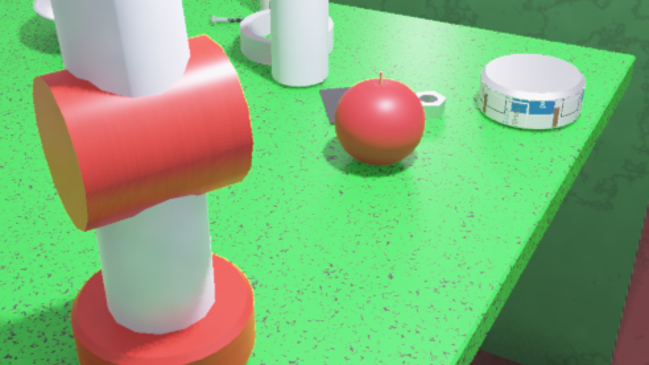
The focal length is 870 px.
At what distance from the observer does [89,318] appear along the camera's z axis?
0.486 m

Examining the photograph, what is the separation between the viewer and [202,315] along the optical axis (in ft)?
1.597

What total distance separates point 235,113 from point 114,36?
0.232 feet

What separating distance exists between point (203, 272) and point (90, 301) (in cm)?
7.6

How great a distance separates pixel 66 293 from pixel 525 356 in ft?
3.809

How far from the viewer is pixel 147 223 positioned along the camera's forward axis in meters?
0.436

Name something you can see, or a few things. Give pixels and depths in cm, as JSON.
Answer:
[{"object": "can", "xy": [298, 8], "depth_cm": 76.2}, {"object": "nut", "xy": [432, 104], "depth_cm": 75.1}]

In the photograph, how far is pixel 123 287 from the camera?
463 mm

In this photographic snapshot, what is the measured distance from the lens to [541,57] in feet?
2.555

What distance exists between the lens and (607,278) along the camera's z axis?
1.415m

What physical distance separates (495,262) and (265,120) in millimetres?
257

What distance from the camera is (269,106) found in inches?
30.68

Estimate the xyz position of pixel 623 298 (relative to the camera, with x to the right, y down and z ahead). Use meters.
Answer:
(0.465, 0.181, 1.419)

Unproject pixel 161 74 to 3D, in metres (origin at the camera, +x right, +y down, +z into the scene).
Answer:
(-0.077, -0.051, 0.406)

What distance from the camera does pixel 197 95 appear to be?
0.416 metres
